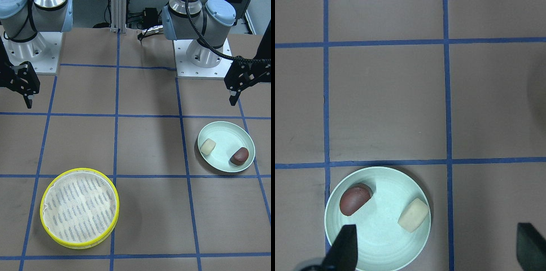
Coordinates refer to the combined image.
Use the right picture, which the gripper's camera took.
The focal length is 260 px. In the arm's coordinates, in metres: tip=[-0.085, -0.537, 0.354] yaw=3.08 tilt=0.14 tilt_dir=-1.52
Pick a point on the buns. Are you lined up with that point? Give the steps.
Buns: pixel (355, 199)
Where the gripper would land: (424, 171)
Offset right in the picture ≈ -0.126 m
Offset up in the picture ≈ -0.044 m
Picture right, in the arm's axes = (cos(yaw), sin(yaw)) = (cos(3.08), sin(3.08)) = (-0.998, 0.062)
Picture up, in the arm's axes = (-sin(yaw), cos(yaw)) = (-0.062, -0.998)
Move = offset right × picture right + offset up × picture up = -0.126 × (-0.998, 0.062) + (-0.044) × (-0.062, -0.998) = (0.128, 0.036) m
Target = tip + move = (-0.085, -0.537) + (0.128, 0.036) = (0.043, -0.501) m
Length of the move = √(0.128² + 0.036²) = 0.133 m
Lined up (within 0.02 m)? 0.133 ≥ 0.02, so no
